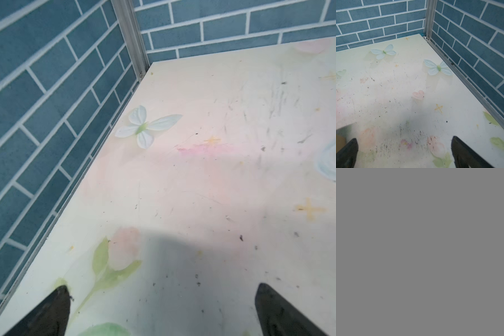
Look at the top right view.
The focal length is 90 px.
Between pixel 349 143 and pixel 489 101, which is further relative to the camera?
pixel 489 101

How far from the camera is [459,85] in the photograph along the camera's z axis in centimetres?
33.8

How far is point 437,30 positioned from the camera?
51.5 centimetres

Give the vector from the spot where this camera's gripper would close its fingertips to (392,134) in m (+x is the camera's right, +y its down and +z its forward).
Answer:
(-0.050, 0.061, 0.127)

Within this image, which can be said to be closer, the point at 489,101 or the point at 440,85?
the point at 440,85

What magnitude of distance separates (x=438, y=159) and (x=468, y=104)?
16.2 centimetres

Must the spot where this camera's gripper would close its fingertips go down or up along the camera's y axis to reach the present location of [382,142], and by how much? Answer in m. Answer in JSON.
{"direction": "down", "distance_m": 0.073}

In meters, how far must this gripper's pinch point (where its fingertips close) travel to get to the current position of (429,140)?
0.16

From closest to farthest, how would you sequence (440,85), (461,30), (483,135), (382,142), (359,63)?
(382,142), (483,135), (440,85), (359,63), (461,30)

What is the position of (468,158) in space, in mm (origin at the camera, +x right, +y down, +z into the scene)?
(34, 50, 73)

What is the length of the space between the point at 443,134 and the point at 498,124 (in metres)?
0.14

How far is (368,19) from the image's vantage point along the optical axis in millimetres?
399

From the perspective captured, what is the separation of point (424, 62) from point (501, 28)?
22.3 centimetres

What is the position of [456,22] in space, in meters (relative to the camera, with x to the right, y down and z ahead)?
(0.135, -0.220, 0.404)

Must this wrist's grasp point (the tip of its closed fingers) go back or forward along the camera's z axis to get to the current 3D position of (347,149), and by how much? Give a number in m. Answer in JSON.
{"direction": "back", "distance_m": 0.025}

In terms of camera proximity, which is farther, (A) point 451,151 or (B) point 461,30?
(B) point 461,30

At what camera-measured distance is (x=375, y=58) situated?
382mm

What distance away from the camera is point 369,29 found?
42.8 cm

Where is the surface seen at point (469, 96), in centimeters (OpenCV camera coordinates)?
(14.4, 3.6, 31.5)

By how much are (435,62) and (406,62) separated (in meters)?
0.12

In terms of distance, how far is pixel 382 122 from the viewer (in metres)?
0.23

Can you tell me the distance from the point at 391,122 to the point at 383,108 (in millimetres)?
44

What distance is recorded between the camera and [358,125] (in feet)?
0.71

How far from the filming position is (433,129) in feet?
0.79

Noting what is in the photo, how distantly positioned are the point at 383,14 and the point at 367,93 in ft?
1.16

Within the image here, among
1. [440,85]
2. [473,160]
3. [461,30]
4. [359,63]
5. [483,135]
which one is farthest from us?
[461,30]

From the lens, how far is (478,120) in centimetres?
27.1
